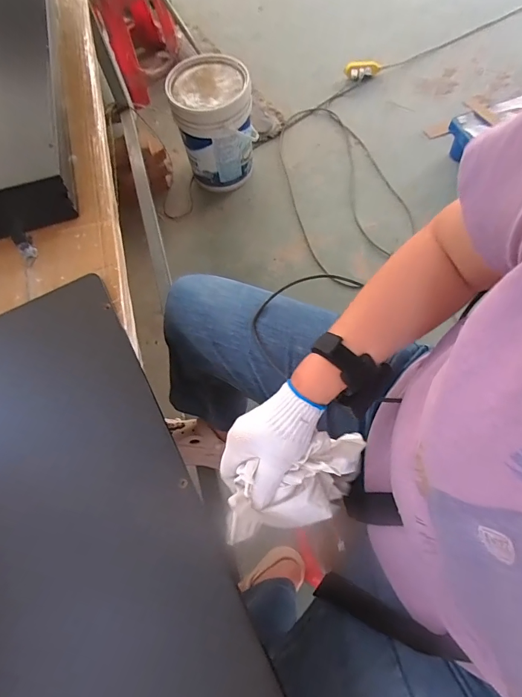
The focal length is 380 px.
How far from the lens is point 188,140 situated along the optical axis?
1.551 m

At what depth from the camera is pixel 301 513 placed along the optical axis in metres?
0.378

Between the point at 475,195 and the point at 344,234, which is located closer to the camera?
the point at 475,195

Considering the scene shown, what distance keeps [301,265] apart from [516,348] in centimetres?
139.7

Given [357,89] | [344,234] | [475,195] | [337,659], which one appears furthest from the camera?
[357,89]

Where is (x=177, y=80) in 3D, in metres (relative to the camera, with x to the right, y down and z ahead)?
(-0.315, -1.017, 1.424)

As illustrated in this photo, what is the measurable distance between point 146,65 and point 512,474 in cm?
271.0

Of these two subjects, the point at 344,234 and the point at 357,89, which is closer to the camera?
the point at 344,234

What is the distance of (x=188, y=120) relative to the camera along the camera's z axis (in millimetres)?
1415

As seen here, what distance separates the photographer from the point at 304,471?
378 millimetres

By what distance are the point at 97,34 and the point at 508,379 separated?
191.2cm

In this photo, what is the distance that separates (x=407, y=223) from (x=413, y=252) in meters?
1.450

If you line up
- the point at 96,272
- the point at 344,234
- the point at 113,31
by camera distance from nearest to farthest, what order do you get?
the point at 96,272 < the point at 344,234 < the point at 113,31

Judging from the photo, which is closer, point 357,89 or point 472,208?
point 472,208

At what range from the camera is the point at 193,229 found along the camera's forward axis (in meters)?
1.671

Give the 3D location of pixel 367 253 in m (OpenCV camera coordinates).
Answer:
(0.435, -0.388, 1.531)

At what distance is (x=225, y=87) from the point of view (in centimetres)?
152.0

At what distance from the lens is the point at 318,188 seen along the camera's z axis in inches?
70.70

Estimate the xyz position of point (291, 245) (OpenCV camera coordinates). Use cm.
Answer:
(12.5, -42.3, 154.1)

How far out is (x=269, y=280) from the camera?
5.007ft

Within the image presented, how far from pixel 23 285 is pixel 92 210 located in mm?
151

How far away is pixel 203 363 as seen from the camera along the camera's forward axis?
0.574 m

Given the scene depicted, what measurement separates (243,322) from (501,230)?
0.327m
